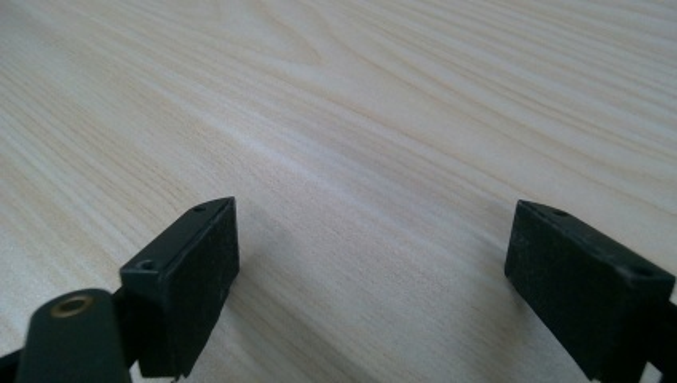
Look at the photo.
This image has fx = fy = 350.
Query: How far into the scene is the surface at (320, 265), counting from the camera?
Result: 10.6 centimetres
Query: Estimate how far from the lens the surface at (655, 238) is.
Result: 11.0 centimetres
Query: Is the surface at (475, 311) or the surface at (64, 86) the nearer one?
Result: the surface at (475, 311)
Query: If I'm looking through this camera, how far away is the surface at (511, 37)?
Result: 15.4 centimetres
Query: Is the separation between the surface at (414, 147) and the camera under 7.4 centimetres? (yes/no)
Result: no
Query: Calculate the distance from the surface at (511, 37) to the surface at (310, 104).
Result: 9.7 centimetres
Query: Please give distance of the surface at (475, 311) from the surface at (320, 265).
Result: 4.7 centimetres
